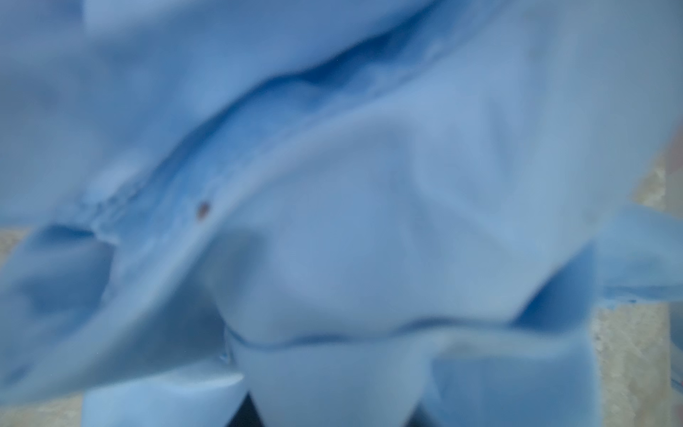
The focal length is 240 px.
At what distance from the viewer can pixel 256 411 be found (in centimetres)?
5.6

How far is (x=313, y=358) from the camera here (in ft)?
0.32

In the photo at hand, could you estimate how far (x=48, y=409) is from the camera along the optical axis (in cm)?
11.0

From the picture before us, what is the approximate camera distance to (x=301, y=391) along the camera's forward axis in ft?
0.21

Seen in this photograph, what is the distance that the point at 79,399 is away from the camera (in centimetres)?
11.1

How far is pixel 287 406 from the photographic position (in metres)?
0.06

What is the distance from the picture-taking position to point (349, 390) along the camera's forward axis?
87 millimetres
